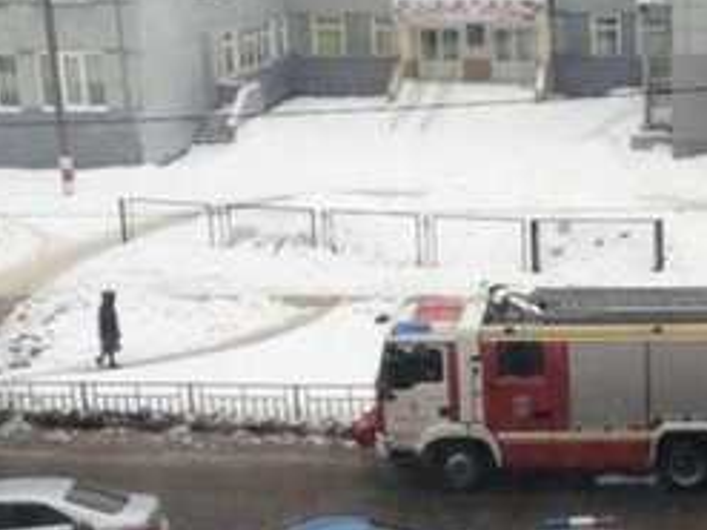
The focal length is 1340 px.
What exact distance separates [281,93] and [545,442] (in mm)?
35076

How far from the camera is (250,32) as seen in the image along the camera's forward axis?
50.1 meters

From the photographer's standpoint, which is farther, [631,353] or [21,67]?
[21,67]

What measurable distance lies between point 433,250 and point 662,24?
785 inches

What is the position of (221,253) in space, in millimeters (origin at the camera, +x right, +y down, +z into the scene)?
(-2956, -272, 30897)

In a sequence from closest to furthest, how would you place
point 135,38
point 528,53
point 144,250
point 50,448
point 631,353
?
point 631,353 → point 50,448 → point 144,250 → point 135,38 → point 528,53

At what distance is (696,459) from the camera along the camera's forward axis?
1935 centimetres

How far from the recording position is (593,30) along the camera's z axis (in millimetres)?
52615

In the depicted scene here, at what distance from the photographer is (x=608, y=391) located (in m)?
19.3

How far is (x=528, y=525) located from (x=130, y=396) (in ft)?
25.7

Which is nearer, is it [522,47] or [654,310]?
[654,310]

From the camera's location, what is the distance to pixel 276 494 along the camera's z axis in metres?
20.4

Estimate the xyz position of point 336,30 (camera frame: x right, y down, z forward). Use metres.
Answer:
(-0.67, -9.43, 53.79)

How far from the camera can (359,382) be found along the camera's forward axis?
2375 centimetres

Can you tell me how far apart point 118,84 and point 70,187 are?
450cm

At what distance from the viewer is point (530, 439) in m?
19.6

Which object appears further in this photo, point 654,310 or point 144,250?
point 144,250

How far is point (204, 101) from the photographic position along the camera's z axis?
4555cm

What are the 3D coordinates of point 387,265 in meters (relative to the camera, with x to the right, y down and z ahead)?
(0.79, 0.00, 30.05)

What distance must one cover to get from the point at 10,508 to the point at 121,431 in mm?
5189

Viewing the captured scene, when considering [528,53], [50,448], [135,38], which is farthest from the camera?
[528,53]

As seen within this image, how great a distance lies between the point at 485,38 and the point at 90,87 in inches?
665

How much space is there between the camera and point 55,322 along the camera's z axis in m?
27.5
